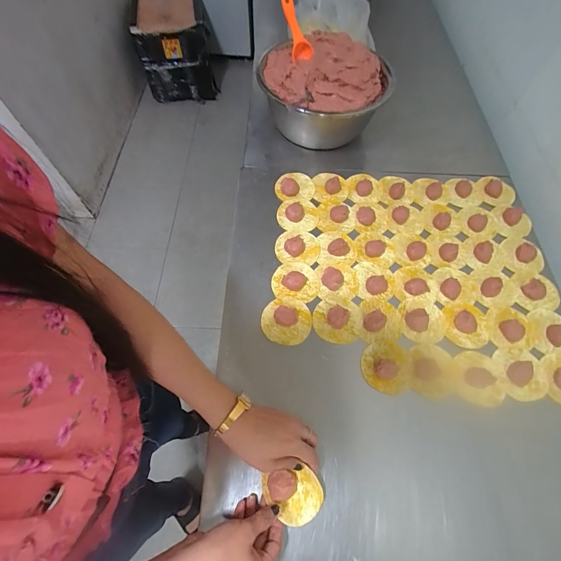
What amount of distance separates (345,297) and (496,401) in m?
0.276

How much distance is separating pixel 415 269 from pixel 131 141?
1.855 metres

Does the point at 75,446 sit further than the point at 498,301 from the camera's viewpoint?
No

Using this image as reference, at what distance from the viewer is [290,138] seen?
0.700 meters

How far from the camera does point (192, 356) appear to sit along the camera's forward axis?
1.185ft

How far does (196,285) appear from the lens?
4.647 ft

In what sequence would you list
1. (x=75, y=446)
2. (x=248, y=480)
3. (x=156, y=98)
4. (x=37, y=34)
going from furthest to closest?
(x=156, y=98) > (x=37, y=34) > (x=248, y=480) > (x=75, y=446)

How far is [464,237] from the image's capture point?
592 mm

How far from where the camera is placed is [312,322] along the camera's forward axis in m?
0.515

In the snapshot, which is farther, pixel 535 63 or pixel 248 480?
pixel 535 63

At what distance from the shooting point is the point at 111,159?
1666mm

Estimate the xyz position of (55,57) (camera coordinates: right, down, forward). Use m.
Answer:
(-1.090, -1.081, 1.481)

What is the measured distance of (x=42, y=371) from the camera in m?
0.177

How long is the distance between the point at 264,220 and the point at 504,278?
17.89 inches

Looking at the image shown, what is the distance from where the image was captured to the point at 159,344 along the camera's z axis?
34.8 centimetres

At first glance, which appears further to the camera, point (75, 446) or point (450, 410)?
point (450, 410)

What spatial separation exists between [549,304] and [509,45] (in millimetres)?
862

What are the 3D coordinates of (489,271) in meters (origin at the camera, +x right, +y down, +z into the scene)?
(0.385, -0.016, 0.563)

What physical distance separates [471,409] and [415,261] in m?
0.275

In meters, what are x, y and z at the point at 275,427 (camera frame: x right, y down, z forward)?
(-0.006, 0.177, 0.368)

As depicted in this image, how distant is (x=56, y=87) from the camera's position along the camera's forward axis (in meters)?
1.543

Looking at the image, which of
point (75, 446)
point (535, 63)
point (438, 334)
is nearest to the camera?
point (75, 446)
